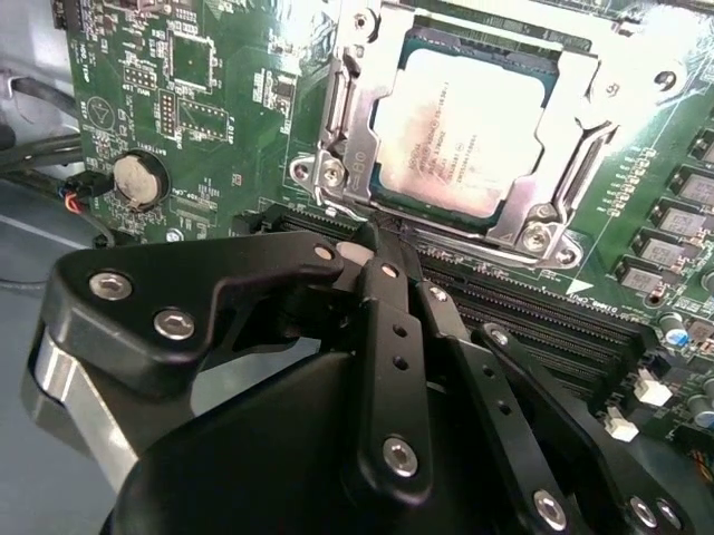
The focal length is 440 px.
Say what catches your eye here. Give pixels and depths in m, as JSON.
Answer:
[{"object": "cpu cover", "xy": [355, 110], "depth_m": 0.135}, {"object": "green motherboard", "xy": [201, 101], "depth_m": 0.155}]

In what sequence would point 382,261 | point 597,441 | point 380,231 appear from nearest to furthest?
point 597,441, point 382,261, point 380,231

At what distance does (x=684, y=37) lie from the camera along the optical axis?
0.356ft

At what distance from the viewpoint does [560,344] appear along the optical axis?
0.16 m

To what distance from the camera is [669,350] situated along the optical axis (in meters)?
0.14

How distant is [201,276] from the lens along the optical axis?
0.268 feet

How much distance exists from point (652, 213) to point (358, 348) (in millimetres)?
103

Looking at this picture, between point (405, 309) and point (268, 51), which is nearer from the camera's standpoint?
point (405, 309)

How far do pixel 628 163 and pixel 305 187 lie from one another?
10.2 cm

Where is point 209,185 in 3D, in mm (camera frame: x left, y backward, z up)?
(57, -172, 31)

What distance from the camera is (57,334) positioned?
66mm

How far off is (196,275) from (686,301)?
14.9 cm

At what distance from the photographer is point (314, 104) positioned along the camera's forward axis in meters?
0.14

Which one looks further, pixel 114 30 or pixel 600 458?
pixel 114 30

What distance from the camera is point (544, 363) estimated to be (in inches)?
6.49

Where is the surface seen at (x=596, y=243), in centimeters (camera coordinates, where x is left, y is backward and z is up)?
(-7.7, -14.0, 0.7)

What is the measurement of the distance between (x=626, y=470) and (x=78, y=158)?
22.5 cm

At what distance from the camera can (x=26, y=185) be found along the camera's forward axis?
0.22 metres
